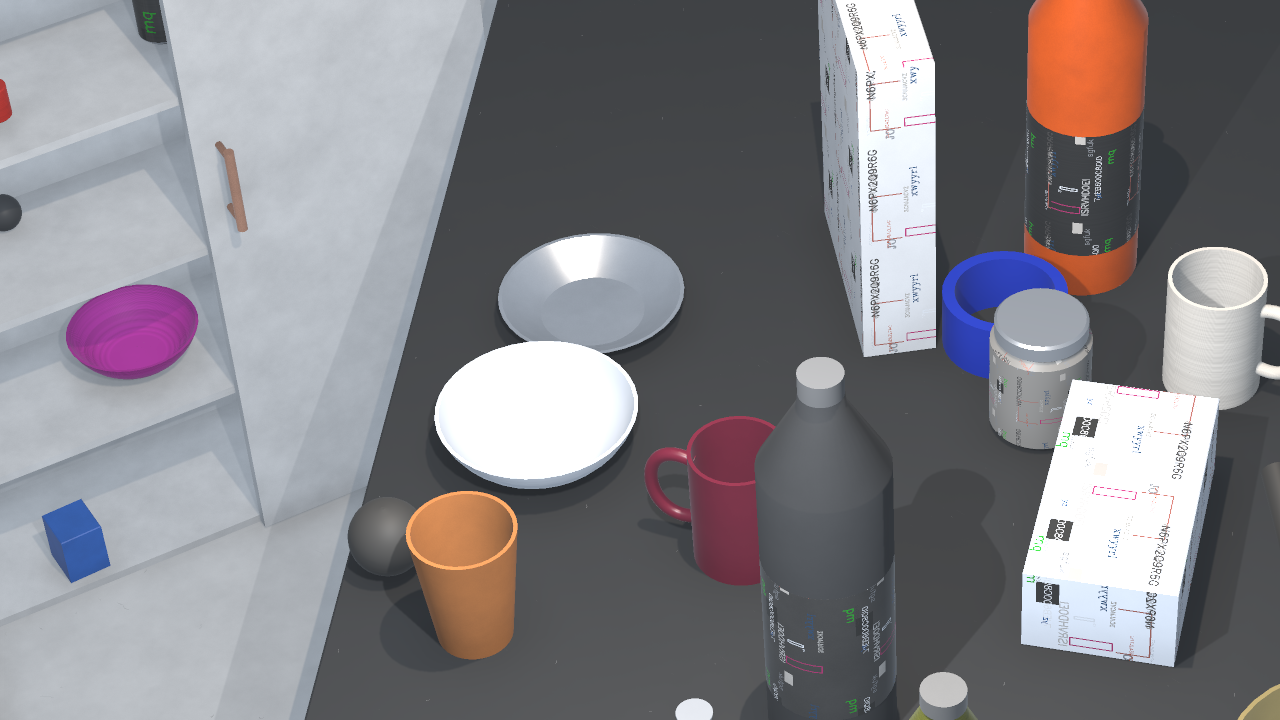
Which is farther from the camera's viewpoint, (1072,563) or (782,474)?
(1072,563)

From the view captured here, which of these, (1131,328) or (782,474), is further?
(1131,328)

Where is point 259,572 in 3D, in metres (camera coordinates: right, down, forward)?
(-0.427, 0.239, 3.669)

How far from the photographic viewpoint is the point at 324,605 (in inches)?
142.68

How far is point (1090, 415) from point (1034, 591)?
0.165 m

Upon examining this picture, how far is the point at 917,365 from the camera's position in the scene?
248.7cm

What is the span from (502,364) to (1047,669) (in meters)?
0.492

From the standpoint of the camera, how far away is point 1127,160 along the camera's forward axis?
2.461 metres

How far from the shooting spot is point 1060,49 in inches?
94.01

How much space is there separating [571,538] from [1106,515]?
1.280ft

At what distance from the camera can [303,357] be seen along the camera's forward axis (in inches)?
141.65

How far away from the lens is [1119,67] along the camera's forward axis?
2395mm

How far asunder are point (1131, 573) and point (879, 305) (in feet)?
1.145

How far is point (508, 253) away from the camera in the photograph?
261.8 centimetres

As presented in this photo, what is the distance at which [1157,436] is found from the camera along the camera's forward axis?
7.575 feet

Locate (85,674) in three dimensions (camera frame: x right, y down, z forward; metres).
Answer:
(-0.606, 0.343, 3.568)

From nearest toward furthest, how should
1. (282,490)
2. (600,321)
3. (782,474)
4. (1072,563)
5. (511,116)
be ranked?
(782,474) < (1072,563) < (600,321) < (511,116) < (282,490)
